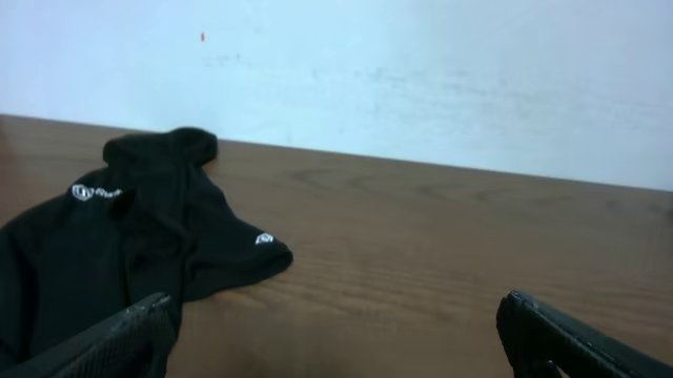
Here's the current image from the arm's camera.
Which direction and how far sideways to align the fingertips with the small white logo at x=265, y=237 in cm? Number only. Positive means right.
-7.9
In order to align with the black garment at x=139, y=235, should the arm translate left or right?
left
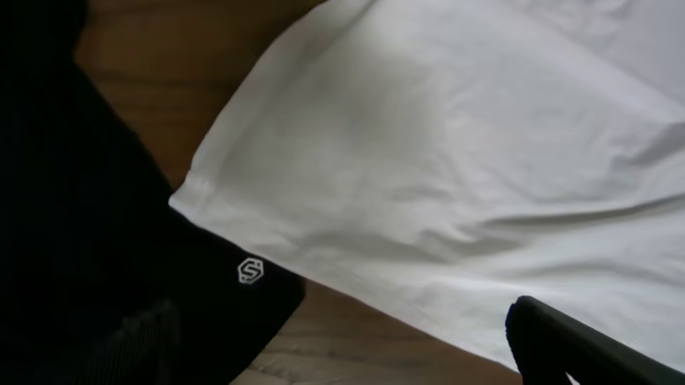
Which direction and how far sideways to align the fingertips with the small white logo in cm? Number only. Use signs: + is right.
-6.4
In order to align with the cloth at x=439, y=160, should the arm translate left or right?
right
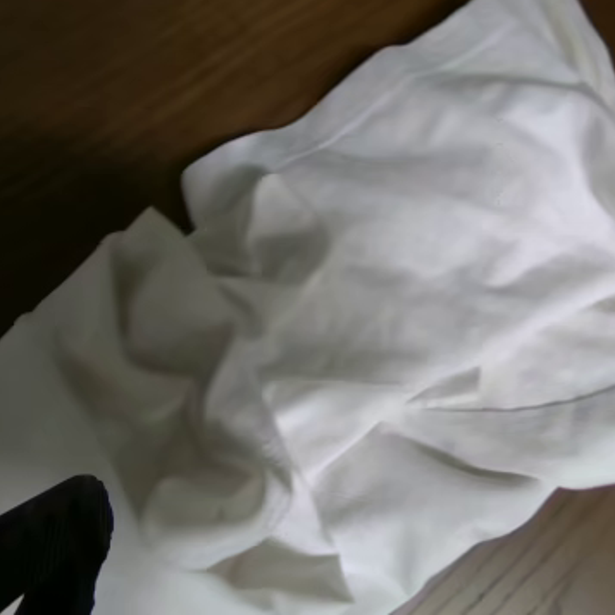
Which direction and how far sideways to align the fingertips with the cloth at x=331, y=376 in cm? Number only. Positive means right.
-1.6
